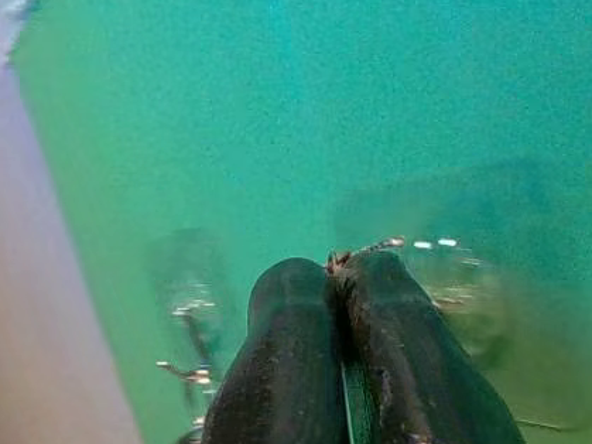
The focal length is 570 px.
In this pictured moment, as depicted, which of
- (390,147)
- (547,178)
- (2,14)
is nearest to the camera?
(547,178)

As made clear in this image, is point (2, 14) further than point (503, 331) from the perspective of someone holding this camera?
Yes

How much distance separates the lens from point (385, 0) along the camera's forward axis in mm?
113

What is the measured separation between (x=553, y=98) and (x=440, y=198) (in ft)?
0.091

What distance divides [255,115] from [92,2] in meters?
0.088

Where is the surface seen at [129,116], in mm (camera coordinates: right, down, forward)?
(-56, -35, 195)

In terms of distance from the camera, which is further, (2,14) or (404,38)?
(2,14)

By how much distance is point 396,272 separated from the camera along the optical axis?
0.315 ft

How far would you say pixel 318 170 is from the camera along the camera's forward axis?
135mm

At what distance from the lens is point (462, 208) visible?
0.361ft

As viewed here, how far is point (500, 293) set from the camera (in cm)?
10.9

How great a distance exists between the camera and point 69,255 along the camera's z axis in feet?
0.910

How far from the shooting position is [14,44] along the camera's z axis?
0.254 meters

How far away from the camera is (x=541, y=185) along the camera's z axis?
98 millimetres

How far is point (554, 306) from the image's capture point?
0.333 ft

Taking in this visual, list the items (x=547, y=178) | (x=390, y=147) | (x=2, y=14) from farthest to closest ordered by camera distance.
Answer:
(x=2, y=14) → (x=390, y=147) → (x=547, y=178)

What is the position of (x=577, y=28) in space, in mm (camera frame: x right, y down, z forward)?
(43, -29, 89)

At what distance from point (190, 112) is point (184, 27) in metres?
0.023

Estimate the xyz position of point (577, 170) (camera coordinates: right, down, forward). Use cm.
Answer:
(4.6, -0.8, 9.4)

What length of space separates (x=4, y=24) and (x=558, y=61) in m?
0.244

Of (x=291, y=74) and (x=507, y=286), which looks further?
(x=291, y=74)
